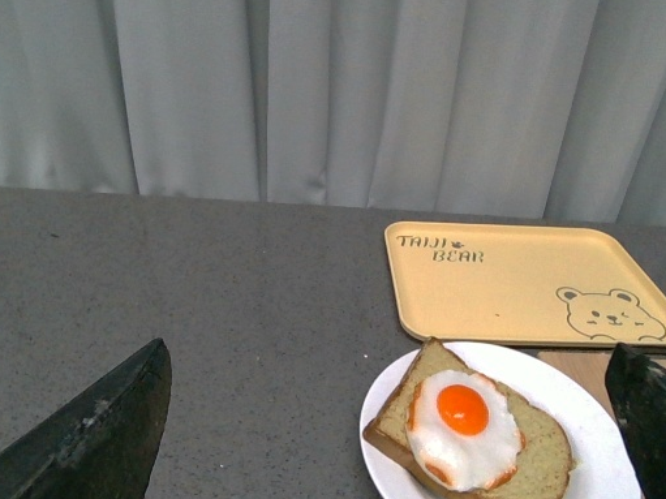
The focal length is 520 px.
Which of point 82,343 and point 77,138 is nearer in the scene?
point 82,343

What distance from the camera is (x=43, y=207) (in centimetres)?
71.1

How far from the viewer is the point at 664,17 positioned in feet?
1.994

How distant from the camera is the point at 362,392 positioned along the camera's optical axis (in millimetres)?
455

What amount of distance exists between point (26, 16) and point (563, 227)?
2.363 ft

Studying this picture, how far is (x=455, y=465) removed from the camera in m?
0.342

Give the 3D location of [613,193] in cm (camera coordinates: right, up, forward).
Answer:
(39.5, 7.9, 72.9)

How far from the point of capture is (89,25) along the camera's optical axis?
0.630 m

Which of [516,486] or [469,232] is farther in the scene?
[469,232]

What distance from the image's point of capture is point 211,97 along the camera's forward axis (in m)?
0.669

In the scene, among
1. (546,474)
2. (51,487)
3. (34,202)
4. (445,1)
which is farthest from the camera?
(34,202)

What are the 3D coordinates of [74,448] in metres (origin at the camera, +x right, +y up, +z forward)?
(-0.034, -0.026, 0.068)

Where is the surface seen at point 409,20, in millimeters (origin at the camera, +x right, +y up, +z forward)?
(88, 263, 601)

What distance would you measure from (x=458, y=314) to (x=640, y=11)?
1.383 feet

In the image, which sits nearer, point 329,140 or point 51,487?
point 51,487

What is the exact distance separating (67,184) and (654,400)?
80.4 centimetres

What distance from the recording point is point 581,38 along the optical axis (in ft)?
2.034

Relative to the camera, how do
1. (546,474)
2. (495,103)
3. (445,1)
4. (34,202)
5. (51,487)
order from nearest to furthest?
(51,487), (546,474), (445,1), (495,103), (34,202)

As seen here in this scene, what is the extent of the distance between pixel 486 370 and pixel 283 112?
40.7 centimetres

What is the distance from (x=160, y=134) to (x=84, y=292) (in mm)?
251

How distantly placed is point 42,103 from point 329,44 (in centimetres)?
37.3

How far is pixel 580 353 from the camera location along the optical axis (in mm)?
502

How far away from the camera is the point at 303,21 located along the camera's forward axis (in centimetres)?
60.7
